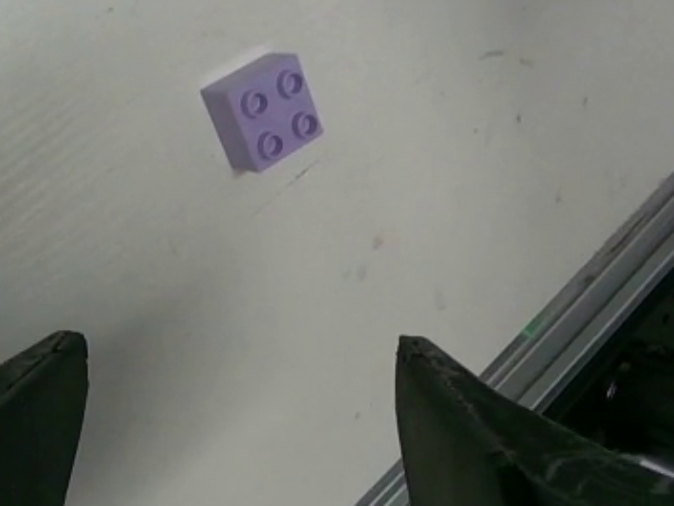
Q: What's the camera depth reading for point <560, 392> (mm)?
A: 433
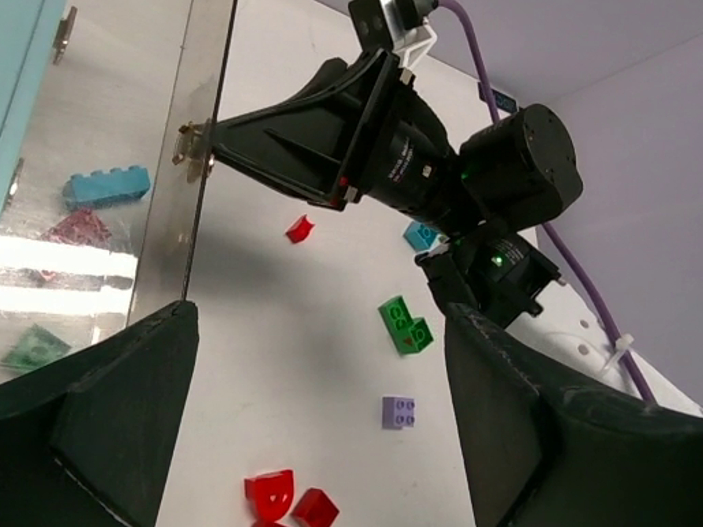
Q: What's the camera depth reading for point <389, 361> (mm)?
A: 633
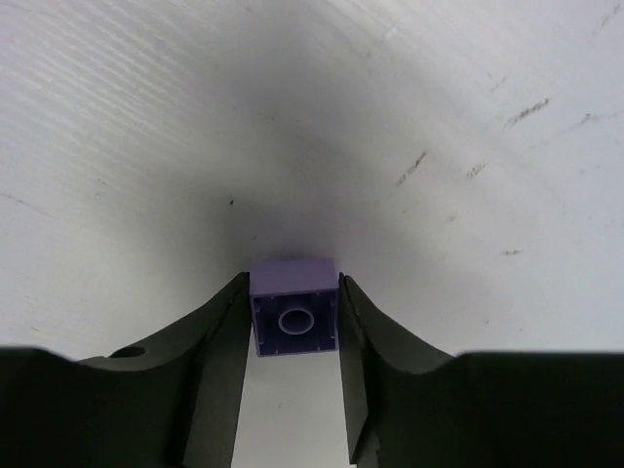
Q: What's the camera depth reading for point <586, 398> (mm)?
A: 31
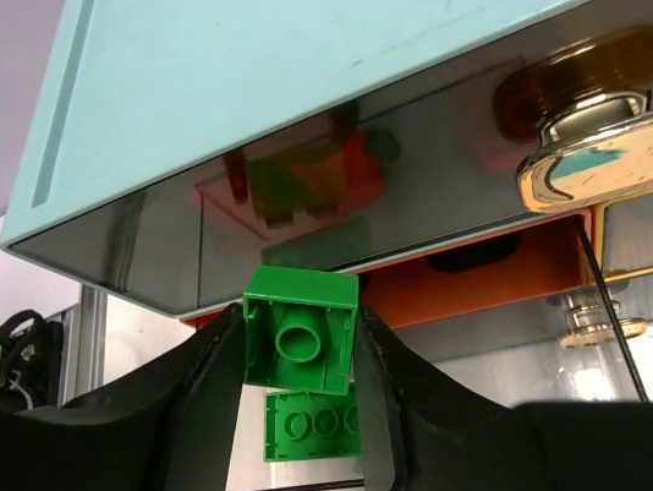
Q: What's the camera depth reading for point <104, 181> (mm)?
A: 126
